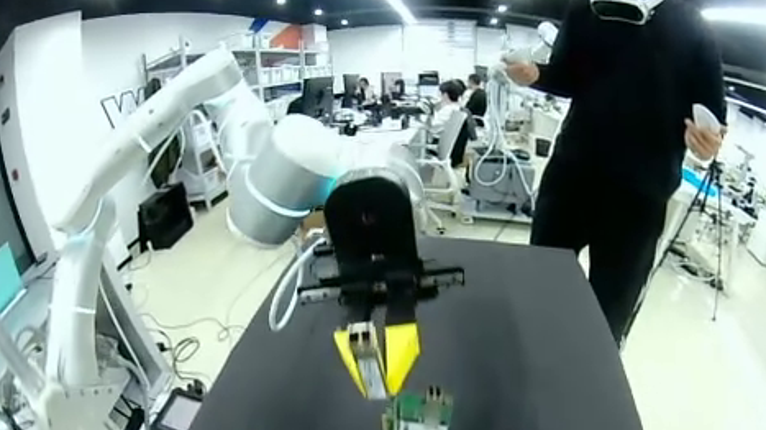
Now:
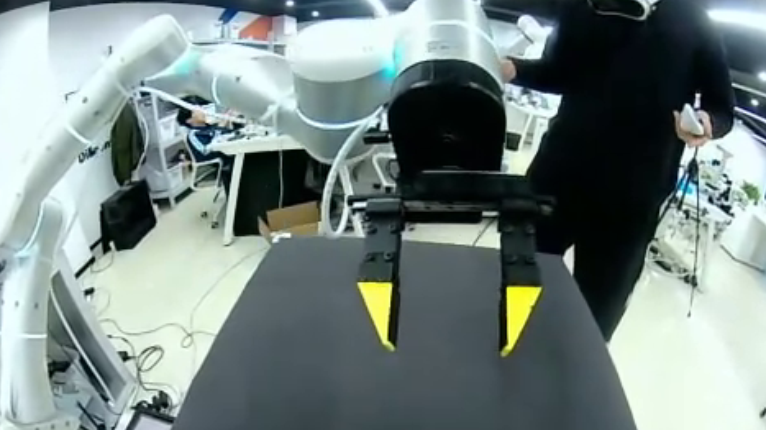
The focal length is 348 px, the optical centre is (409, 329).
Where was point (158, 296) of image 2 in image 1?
[195, 293]
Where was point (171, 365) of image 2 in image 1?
[207, 356]
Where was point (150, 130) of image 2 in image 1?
[186, 136]
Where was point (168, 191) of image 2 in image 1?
[204, 194]
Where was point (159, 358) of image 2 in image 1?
[196, 349]
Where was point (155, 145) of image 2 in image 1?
[190, 150]
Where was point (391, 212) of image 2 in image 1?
moved
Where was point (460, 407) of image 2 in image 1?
[467, 376]
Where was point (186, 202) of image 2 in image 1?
[221, 205]
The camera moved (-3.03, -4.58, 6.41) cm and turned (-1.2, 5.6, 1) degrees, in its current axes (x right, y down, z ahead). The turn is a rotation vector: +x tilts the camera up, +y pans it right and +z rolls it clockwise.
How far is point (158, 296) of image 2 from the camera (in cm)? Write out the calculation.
In image 1: (195, 293)
Lens distortion: too large to triangulate
Depth by eye ≈ 180.1 cm
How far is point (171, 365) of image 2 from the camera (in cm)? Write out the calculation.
In image 1: (207, 356)
Lens distortion: too large to triangulate
Depth by eye ≈ 142.1 cm
